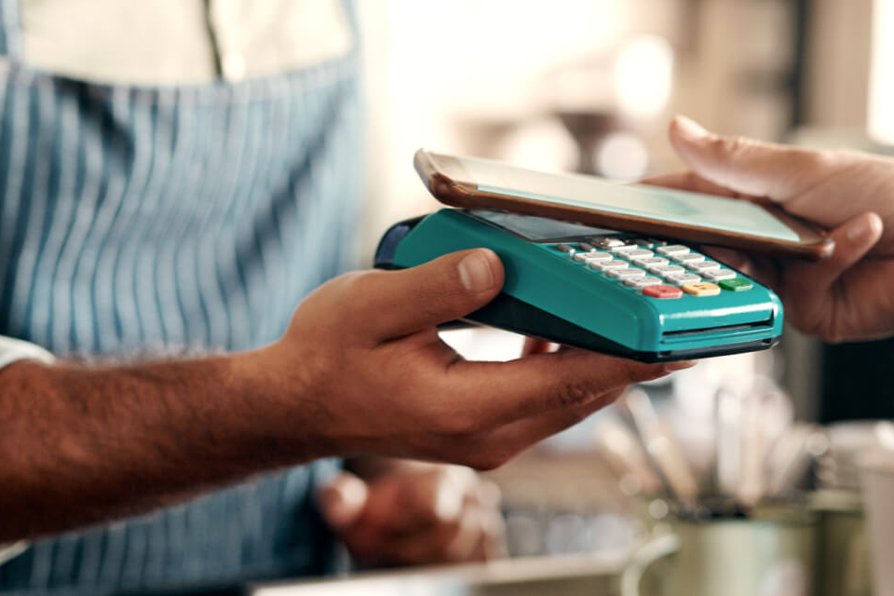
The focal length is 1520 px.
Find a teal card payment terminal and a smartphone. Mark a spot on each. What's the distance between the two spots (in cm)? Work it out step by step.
Teal card payment terminal: pixel (600, 287), depth ~ 50.7 cm
Smartphone: pixel (619, 206), depth ~ 55.5 cm
Difference across the image ~ 3.0 cm
Depth difference = 55.5 - 50.7 = 4.8 cm
Total distance = sqrt(difference across the image**2 + depth difference**2) = sqrt(3.0**2 + 4.8**2) = 5.7 cm
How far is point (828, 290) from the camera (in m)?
0.709
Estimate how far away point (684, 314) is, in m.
0.497
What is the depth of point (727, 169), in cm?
67.3
